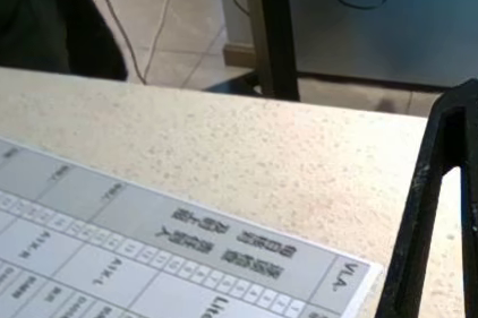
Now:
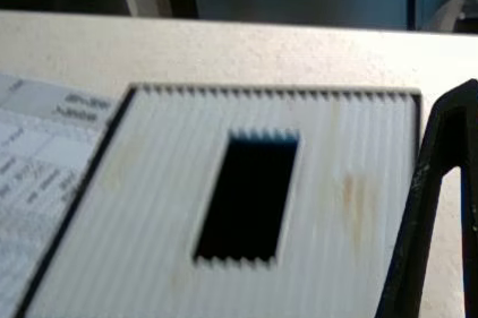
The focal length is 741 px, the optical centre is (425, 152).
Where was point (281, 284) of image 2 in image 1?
out of view
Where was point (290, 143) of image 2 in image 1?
out of view
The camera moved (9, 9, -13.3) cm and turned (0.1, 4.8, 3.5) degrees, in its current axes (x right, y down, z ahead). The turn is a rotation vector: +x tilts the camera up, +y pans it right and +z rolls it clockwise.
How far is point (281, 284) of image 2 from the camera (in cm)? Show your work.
Same point in image 1: out of view, so can't triangulate
Depth by eye ≈ 23.0 cm
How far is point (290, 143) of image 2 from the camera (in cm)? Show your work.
Same point in image 1: out of view, so can't triangulate
Depth by eye ≈ 28.5 cm
